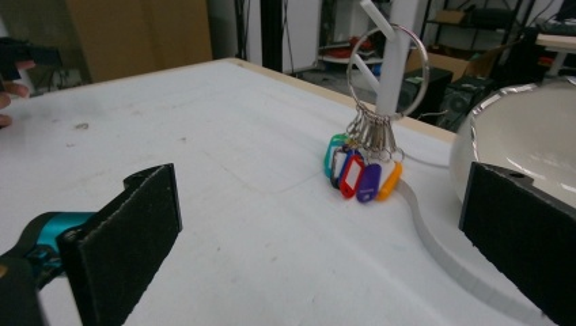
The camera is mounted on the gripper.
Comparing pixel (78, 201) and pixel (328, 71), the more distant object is pixel (328, 71).
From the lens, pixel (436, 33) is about 2574 millimeters away.
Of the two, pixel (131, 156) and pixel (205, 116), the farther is pixel (205, 116).
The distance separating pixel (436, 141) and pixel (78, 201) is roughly 401 millimeters.
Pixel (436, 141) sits 370 millimeters from the camera.
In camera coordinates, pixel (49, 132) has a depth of 396 millimeters.
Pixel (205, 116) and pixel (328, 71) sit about 2607 millimeters from each other.
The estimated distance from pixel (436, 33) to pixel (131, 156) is 2912 millimeters.
